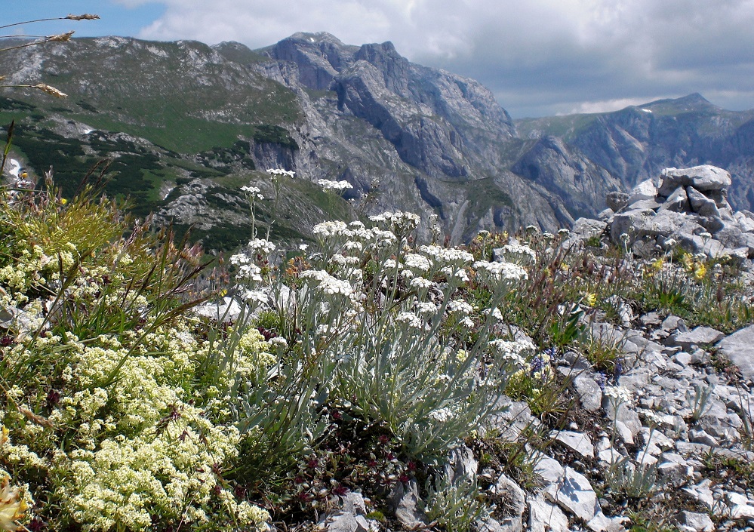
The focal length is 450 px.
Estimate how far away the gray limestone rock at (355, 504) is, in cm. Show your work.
Opposite edges: (341, 505), (366, 505)
Physical size ≈ 20.7 cm
Size in the image = 366 - 341 = 25 px
Distance = focal length × physical size / size in the image = 450 × 20.7 / 25 = 372.6 cm
